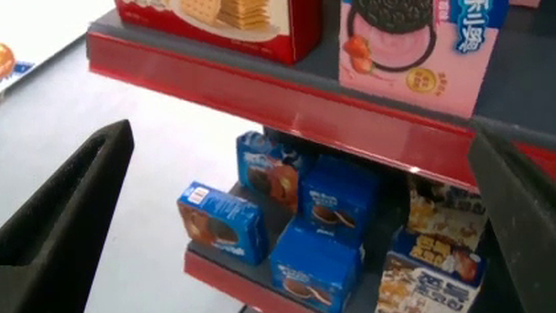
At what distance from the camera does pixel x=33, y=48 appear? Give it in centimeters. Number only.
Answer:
186.8
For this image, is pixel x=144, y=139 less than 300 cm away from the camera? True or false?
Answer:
True.
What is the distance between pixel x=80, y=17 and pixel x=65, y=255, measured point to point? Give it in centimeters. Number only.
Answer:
224.7
